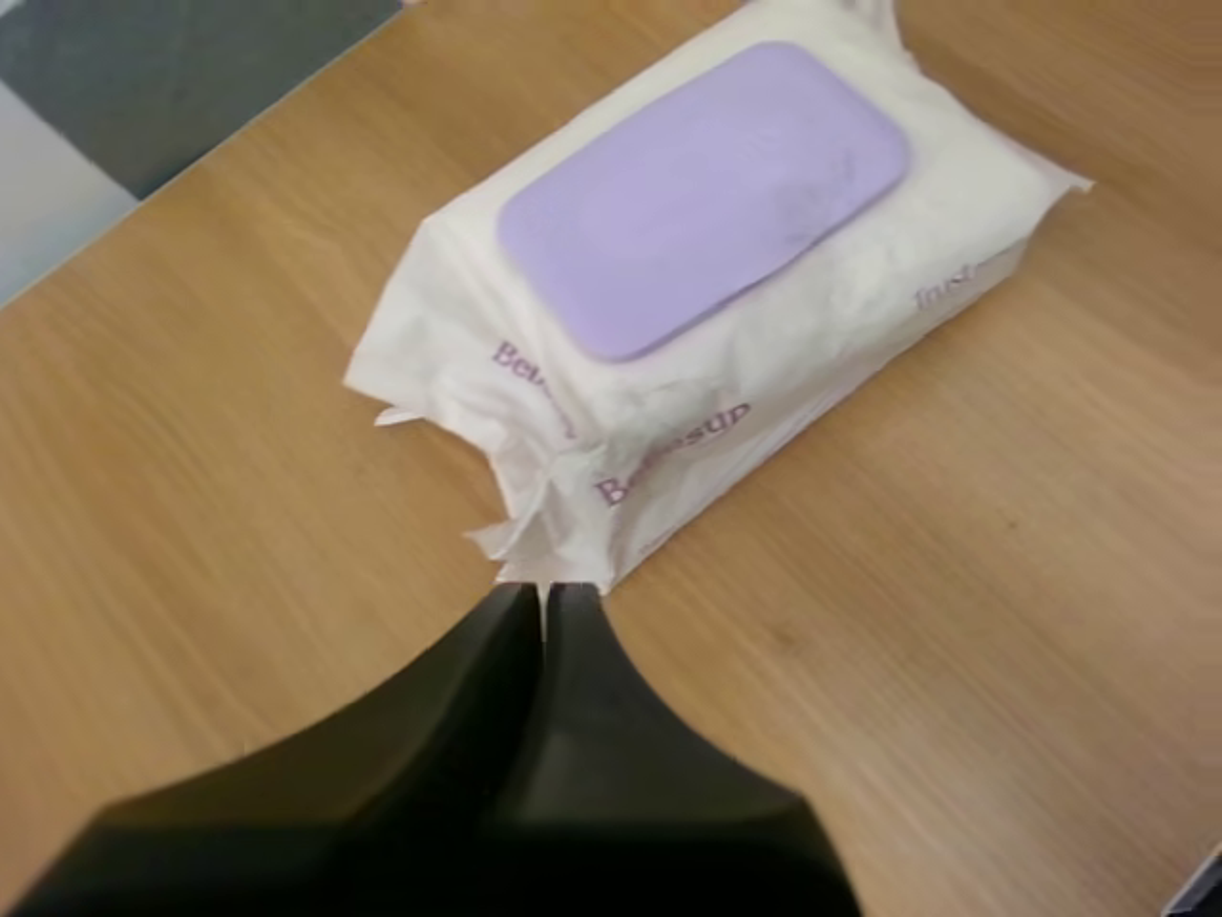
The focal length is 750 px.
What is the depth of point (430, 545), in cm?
26.3
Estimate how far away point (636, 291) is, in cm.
19.8
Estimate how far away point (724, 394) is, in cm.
20.1
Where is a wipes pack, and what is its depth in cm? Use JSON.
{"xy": [793, 365], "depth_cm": 20.5}
